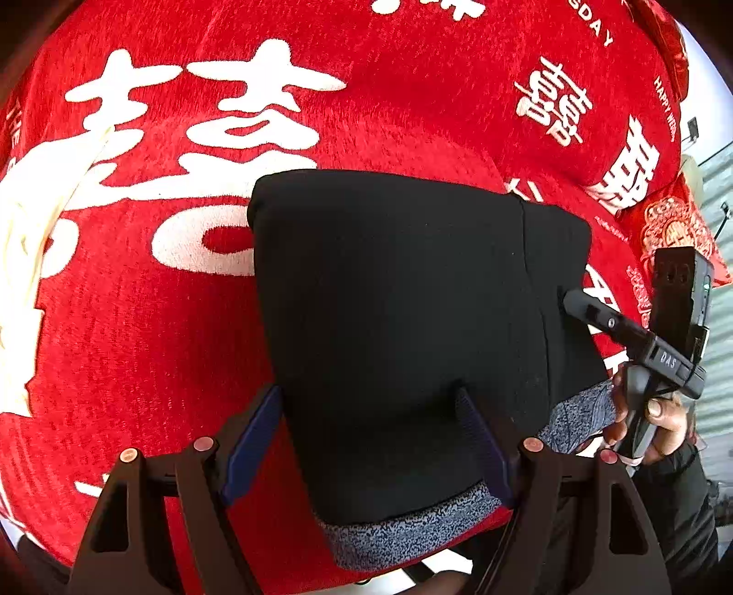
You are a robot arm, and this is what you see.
distance to the point at (x=534, y=104) minus distance to the red bedspread at (x=160, y=343) (centimeters) ... 18.2
Distance (the red bedspread at (x=160, y=343), the point at (x=534, y=104)) (centimeters) ... 57.2
extra depth of the point at (x=566, y=159) over the point at (x=317, y=138) (centimeters) ... 16.5
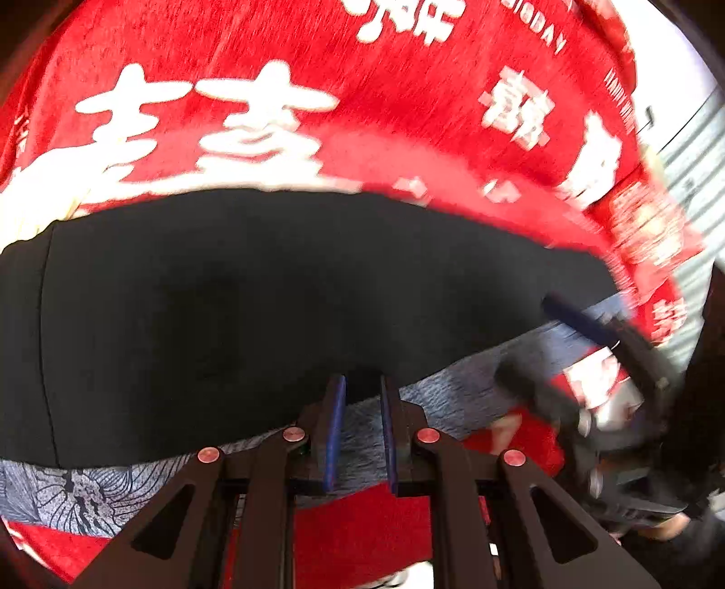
distance to the red bedspread at (x=280, y=150) minus distance to the point at (x=139, y=355) (centimeters) ... 14.2
Distance (the pants at (x=253, y=317), the point at (x=316, y=207)) (centimeters) ... 7.6
extra depth of the point at (x=299, y=198) over the pants at (x=253, y=317) (centimeters) ... 2.9
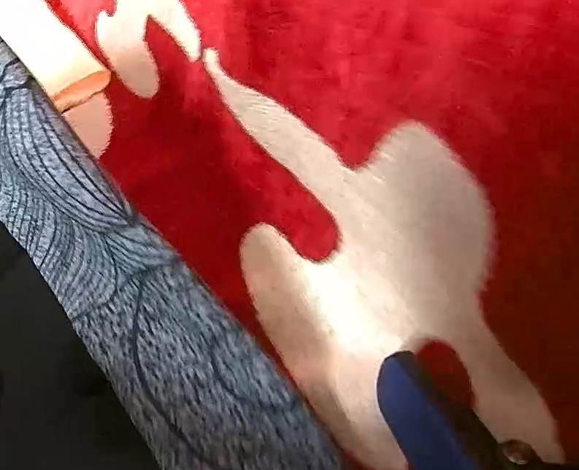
distance to the point at (x=46, y=379) minus distance to the point at (x=498, y=171) (centimeters) ... 3.9
Distance (the point at (x=288, y=361), the point at (x=46, y=379)) (centimeters) ... 7.7
extra depth of the point at (x=196, y=309) over the point at (x=510, y=128) (centimeters) ... 2.8
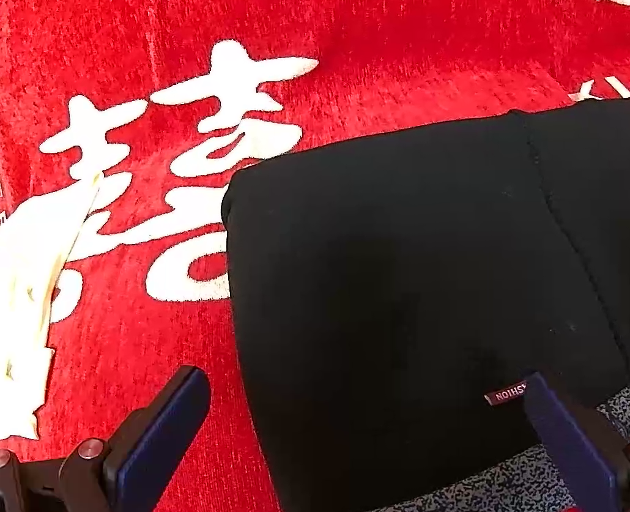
Distance (the black pants at (x=424, y=283), the point at (x=399, y=170)) (centimeters) ... 5.6
